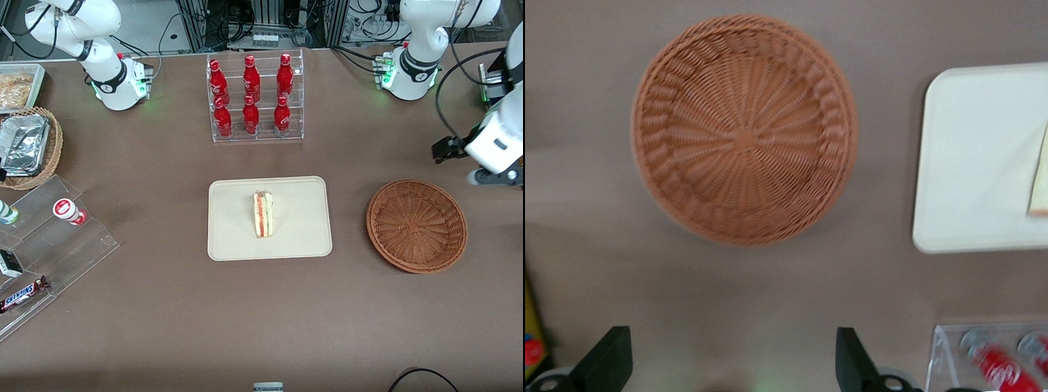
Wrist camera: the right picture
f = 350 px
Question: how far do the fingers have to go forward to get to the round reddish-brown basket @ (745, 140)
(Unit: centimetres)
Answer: 35.3 centimetres

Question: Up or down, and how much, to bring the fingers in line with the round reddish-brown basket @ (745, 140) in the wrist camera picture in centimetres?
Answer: up: 11.0 centimetres

